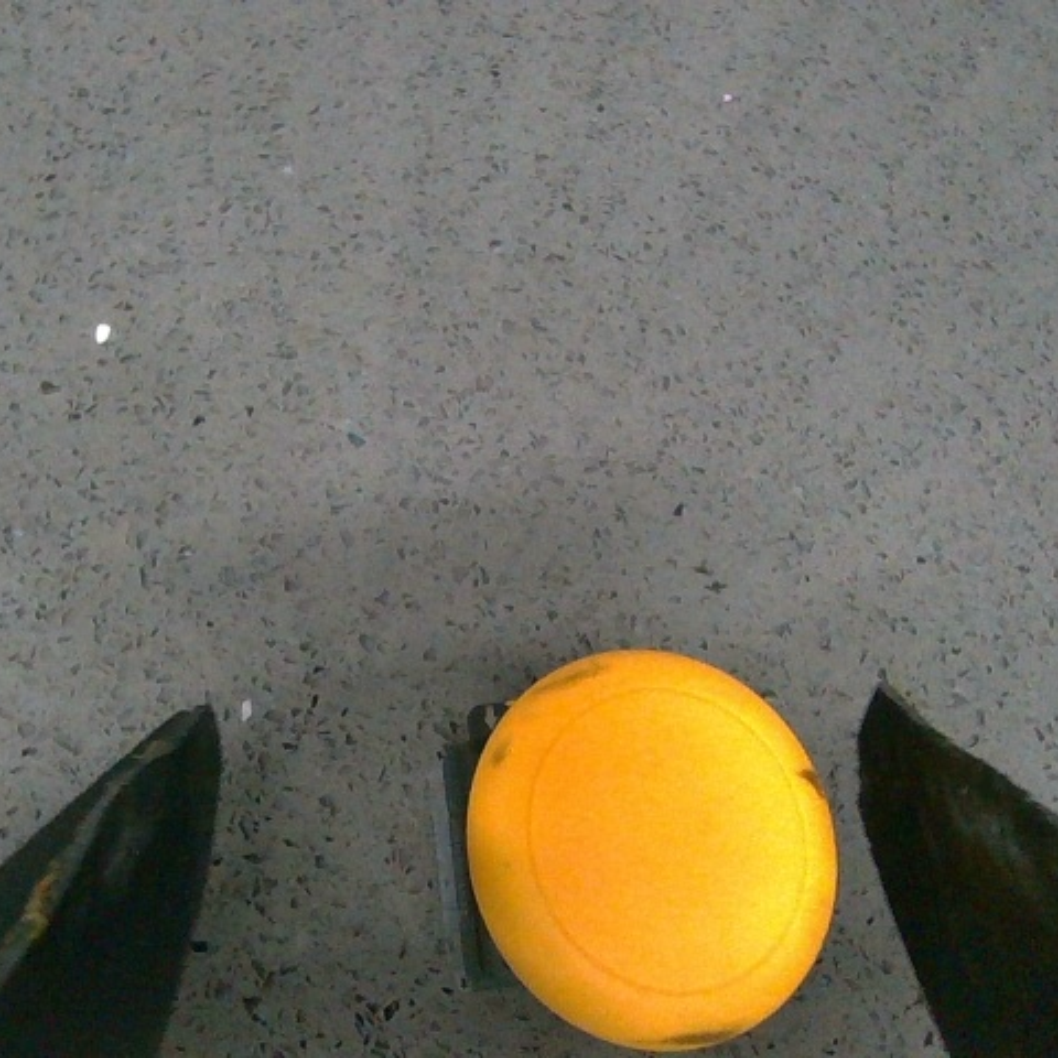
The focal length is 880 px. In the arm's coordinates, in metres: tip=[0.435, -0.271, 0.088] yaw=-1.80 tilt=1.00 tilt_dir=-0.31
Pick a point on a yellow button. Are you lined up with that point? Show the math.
Yellow button: at (651, 832)
Spot straight below the gripper: (519, 727)
Error right in the picture ≈ 0.011 m
Error up in the picture ≈ -0.013 m
Picture right, in the arm's axes = (cos(yaw), sin(yaw)) = (cos(-1.80), sin(-1.80)) = (-0.227, -0.974)
Picture up, in the arm's axes = (-sin(yaw), cos(yaw)) = (0.974, -0.227)
Move = error right * picture right + error up * picture up = 0.011 * (-0.227, -0.974) + (-0.013) * (0.974, -0.227) = (-0.015, -0.008) m
Target = tip + move = (0.435, -0.271) + (-0.015, -0.008) = (0.420, -0.279) m
Distance to move = sqrt((-0.015)^2 + (-0.008)^2) = 0.017 m
Lined up (within 0.02 m)? 0.017 < 0.02, so yes
